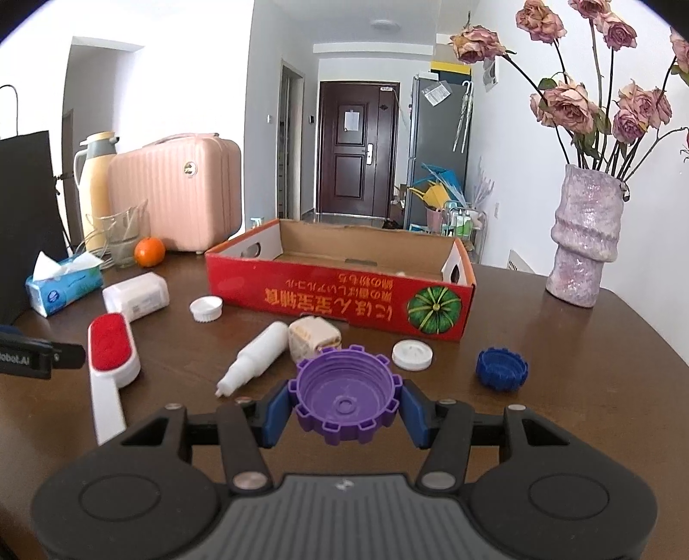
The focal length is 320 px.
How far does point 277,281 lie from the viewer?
366 mm

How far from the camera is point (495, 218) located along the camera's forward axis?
169.0cm

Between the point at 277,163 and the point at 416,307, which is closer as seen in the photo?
the point at 416,307

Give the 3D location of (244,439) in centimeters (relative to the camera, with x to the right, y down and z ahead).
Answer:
(-2.6, 3.2, 7.3)

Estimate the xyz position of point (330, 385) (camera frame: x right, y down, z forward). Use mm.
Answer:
(-7, 33, 141)

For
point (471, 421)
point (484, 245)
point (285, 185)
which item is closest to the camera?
point (471, 421)

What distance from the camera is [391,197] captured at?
14.872ft

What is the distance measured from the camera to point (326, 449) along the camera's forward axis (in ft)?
0.706

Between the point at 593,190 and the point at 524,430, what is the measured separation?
51.4cm

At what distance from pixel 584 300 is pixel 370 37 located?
4.456m

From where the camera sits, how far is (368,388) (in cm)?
14.0

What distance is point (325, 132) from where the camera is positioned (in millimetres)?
4261

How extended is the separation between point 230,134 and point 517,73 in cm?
232.6

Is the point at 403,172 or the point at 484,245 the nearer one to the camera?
the point at 484,245

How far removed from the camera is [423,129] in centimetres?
256.9

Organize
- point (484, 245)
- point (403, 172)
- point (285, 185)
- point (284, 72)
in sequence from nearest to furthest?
point (484, 245)
point (284, 72)
point (285, 185)
point (403, 172)

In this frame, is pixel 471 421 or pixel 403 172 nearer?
pixel 471 421

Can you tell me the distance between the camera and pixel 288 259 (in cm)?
57.2

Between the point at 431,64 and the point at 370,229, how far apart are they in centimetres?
303.4

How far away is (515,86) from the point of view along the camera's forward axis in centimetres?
121.8

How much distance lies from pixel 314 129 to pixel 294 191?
1.164 meters

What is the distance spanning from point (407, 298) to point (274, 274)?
0.500 feet

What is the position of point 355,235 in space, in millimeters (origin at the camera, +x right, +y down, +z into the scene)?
(16, -131, 549)
